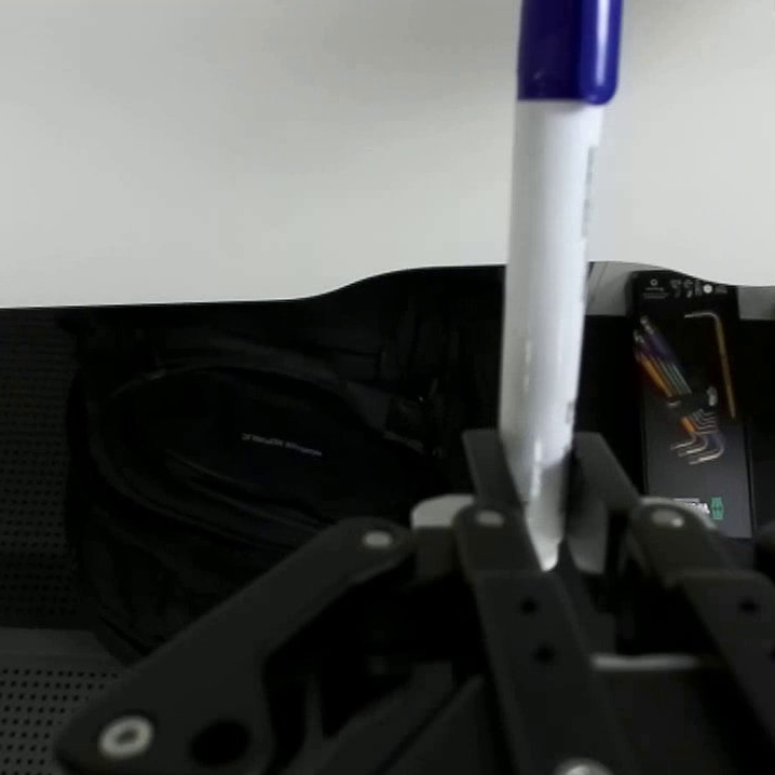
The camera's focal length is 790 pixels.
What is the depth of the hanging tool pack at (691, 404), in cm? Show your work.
True size ≈ 8.6 cm
Edge pixels: (642, 408), (735, 401)
Size in the image = √((735 - 642)² + (408 - 401)²) = 93 px
Distance = focal length · true size / size in the image = 790 · 8.6 / 93 = 73.1 cm
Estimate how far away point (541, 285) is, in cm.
14.4
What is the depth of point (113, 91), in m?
0.340
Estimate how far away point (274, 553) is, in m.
0.545
